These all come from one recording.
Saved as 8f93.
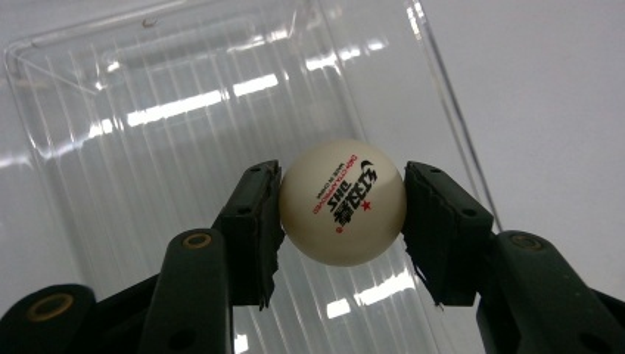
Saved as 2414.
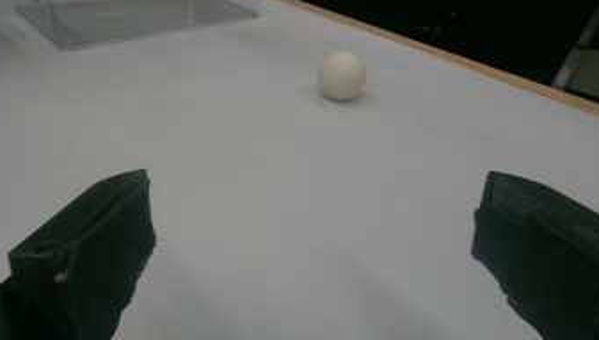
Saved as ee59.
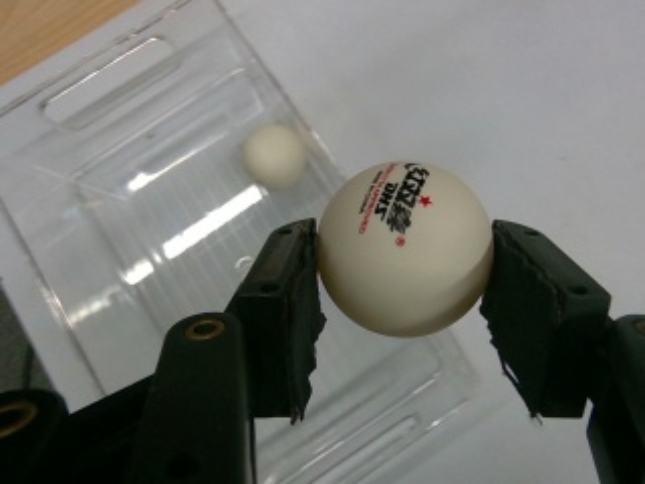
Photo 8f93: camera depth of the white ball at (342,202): 8 cm
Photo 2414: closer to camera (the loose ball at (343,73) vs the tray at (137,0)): The loose ball
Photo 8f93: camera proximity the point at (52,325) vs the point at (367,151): The point at (52,325)
